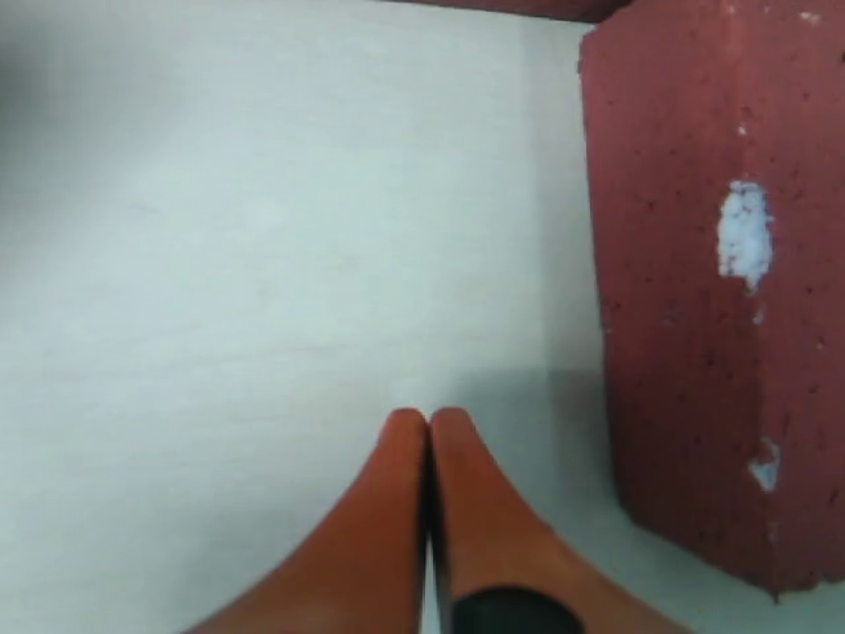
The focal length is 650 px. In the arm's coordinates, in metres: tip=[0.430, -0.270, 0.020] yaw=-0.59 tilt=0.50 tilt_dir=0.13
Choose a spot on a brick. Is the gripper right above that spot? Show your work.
Brick: pixel (710, 95)
Spot straight below the gripper: (387, 429)
Error right in the image ≈ 0.046 m
Error up in the image ≈ 0.066 m
Image right, in the arm's axes = (cos(yaw), sin(yaw)) = (cos(-0.59), sin(-0.59)) = (0.831, -0.556)
Image up, in the arm's axes = (-sin(yaw), cos(yaw)) = (0.556, 0.831)
Move = error right · image right + error up · image up = 0.046 · (0.831, -0.556) + 0.066 · (0.556, 0.831) = (0.075, 0.029) m
New position = tip + move = (0.430, -0.270) + (0.075, 0.029) = (0.505, -0.241) m
Length of the move = √(0.075² + 0.029²) = 0.080 m
Lined up (within 0.02 m)? 0.080 ≥ 0.02, so no
